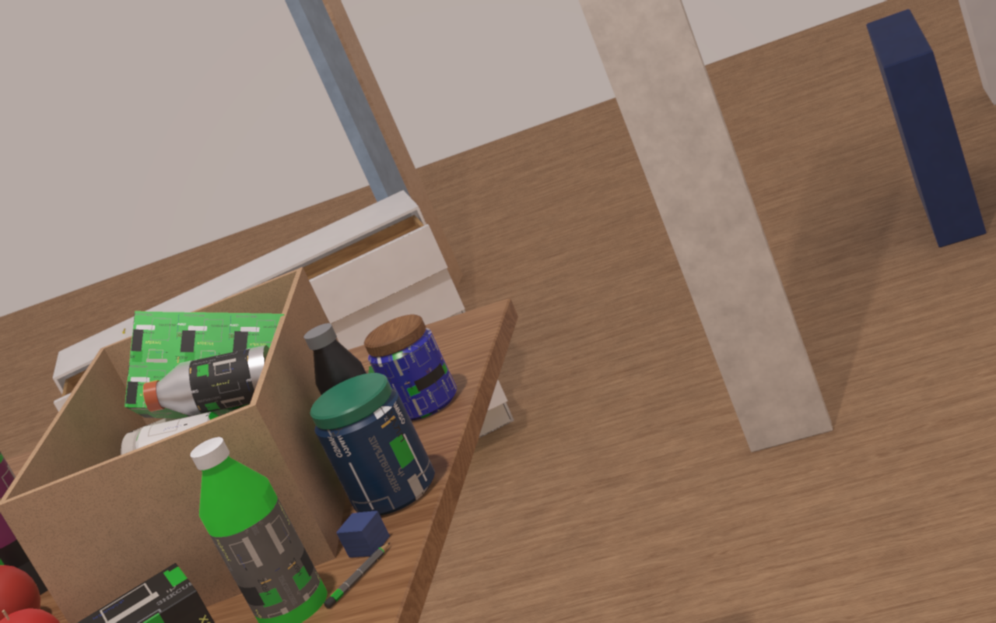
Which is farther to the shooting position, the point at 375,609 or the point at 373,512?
the point at 373,512

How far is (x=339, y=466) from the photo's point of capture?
130.0 cm

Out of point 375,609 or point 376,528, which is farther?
point 376,528

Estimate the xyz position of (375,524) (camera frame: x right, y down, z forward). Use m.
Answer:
(-0.112, 0.195, 1.255)

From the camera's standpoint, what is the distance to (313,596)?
119.8 centimetres

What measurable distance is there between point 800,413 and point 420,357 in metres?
1.393

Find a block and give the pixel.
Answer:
[362,534]

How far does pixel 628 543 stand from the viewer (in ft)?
8.562

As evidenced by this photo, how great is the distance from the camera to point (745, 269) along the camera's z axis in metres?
2.567

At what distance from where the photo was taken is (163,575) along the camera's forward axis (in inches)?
48.17

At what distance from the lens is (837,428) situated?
268.3 cm

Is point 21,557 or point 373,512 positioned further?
point 21,557

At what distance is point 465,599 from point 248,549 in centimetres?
154.6

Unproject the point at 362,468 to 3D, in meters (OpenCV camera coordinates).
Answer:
(-0.127, 0.148, 1.290)

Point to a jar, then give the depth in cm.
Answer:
[372,444], 128.2 cm

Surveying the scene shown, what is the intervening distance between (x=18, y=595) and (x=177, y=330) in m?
0.306

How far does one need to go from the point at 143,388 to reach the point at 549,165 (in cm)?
395.1

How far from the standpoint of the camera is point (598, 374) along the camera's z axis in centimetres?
335.3

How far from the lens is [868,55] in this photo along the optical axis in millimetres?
4878
